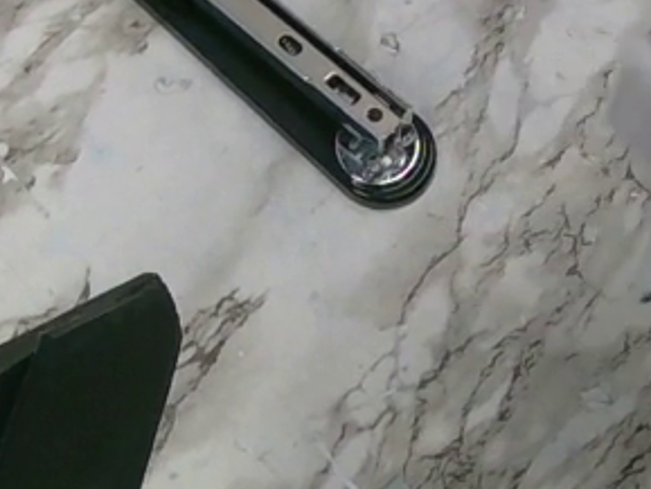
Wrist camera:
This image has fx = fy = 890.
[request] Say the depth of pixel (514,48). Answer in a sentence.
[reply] From where the picture was taken, pixel (514,48) is about 319mm away.
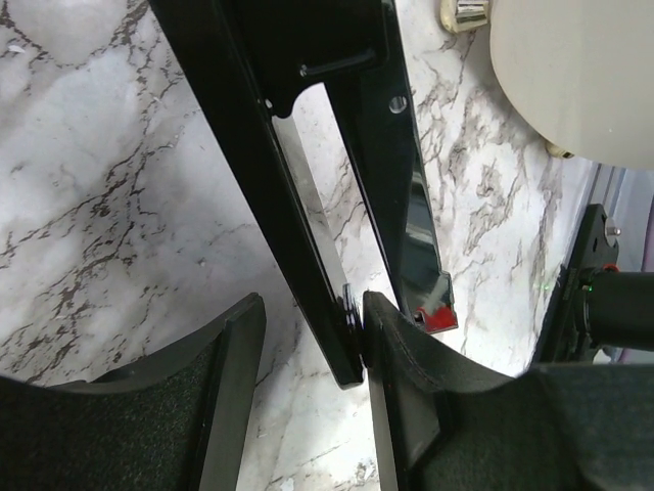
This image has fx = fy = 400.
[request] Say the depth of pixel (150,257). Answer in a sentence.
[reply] From where the picture was taken, pixel (150,257) is about 129mm away.
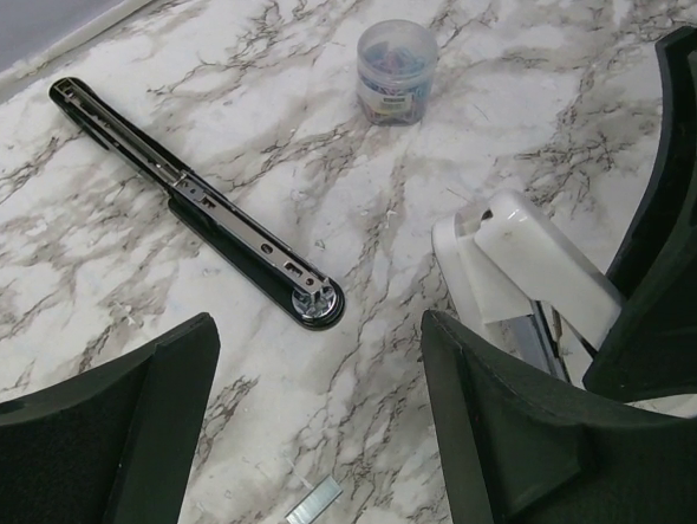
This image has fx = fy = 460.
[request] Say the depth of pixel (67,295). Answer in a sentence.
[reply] From where the picture was taken, pixel (67,295) is about 316mm away.
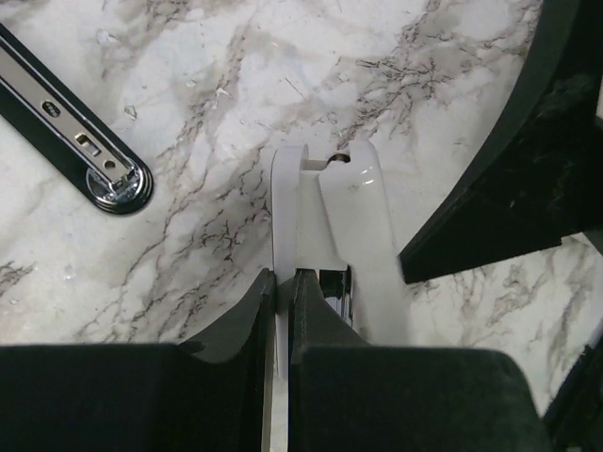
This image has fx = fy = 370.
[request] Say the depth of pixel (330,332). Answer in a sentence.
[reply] From where the picture was taken, pixel (330,332) is about 83mm away.
